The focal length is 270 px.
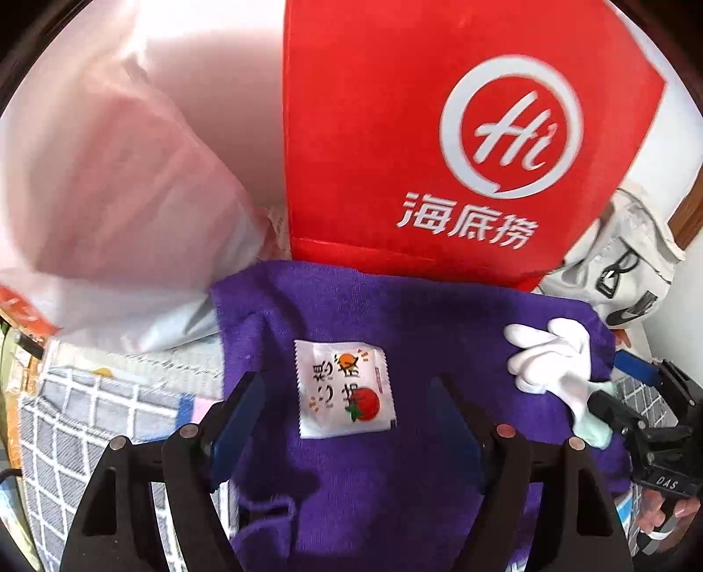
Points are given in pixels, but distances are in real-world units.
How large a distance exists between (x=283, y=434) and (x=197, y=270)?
105mm

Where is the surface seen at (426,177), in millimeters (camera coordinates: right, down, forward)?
(41, -66, 123)

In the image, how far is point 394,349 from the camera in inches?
7.41

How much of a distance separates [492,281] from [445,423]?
148mm

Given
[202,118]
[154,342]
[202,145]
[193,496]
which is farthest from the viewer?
[202,118]

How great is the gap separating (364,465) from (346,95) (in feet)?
0.650

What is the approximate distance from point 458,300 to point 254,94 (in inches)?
9.00

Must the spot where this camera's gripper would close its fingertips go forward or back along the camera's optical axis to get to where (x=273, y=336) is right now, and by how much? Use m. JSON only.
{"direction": "forward", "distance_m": 0.031}

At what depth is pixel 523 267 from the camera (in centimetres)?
18.0

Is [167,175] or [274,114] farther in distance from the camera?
[274,114]

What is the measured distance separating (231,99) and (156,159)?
12.5 cm

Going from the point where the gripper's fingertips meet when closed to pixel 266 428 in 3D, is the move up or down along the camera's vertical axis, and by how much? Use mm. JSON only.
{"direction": "down", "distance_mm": 32}

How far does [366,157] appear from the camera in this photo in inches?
4.62

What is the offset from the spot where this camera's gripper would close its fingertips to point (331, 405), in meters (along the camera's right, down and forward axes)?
(-0.010, 0.027, 0.031)

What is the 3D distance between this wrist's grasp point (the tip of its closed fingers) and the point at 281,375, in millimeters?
48

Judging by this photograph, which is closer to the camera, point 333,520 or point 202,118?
point 333,520

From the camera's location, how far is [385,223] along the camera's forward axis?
15.4 cm

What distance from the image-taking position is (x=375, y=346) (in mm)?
186

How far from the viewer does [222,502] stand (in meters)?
0.123

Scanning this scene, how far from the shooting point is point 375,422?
16.1 cm

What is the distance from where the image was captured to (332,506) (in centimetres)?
13.2

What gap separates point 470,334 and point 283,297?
5.80 inches

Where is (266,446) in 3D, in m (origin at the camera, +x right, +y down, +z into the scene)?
(-0.044, 0.076, 0.128)

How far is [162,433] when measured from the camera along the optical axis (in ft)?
0.452

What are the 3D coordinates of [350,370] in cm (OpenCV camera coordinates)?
(0.2, 4.2, 17.3)

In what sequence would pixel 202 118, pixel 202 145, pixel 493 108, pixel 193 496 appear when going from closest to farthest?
1. pixel 193 496
2. pixel 493 108
3. pixel 202 145
4. pixel 202 118

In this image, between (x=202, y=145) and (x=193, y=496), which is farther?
(x=202, y=145)
